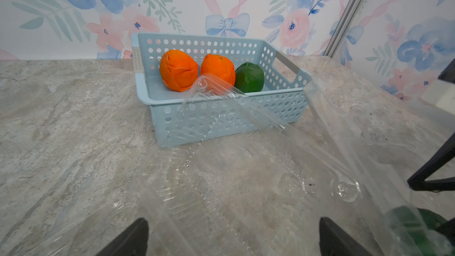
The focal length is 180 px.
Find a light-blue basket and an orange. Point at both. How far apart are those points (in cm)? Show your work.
Light-blue basket: at (150, 44), depth ≈ 34.4 cm
Orange: at (178, 66), depth ≈ 32.4 cm
Difference in the image plane ≈ 7.6 cm
Depth difference = 34.4 - 32.4 = 2.0 cm
Distance = √(difference in the image plane² + depth difference²) = √(7.6² + 2.0²) = 7.9 cm
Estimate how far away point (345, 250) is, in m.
0.072
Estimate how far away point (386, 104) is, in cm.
53.0
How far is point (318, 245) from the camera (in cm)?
20.8
